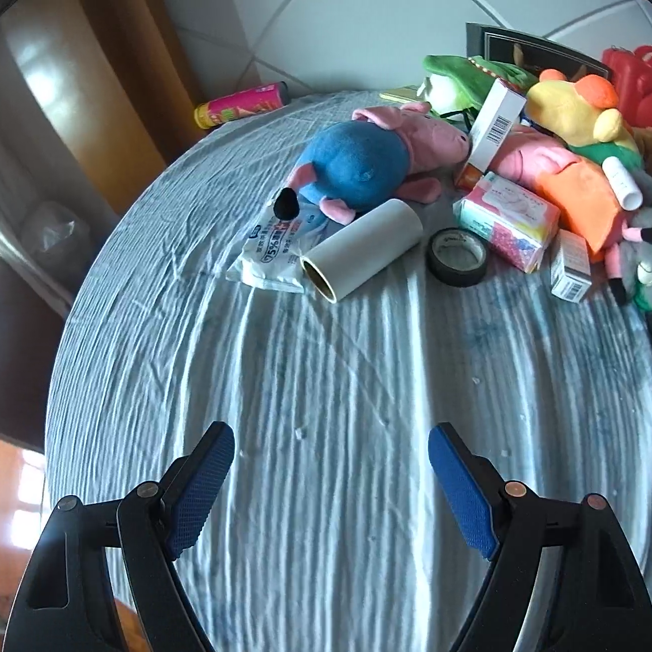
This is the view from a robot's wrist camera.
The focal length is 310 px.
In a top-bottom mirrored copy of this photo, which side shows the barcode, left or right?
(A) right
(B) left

(A)

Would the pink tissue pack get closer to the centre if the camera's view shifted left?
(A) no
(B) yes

(A)

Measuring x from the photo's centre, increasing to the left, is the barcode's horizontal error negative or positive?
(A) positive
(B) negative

(B)

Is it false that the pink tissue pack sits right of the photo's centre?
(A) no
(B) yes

(A)

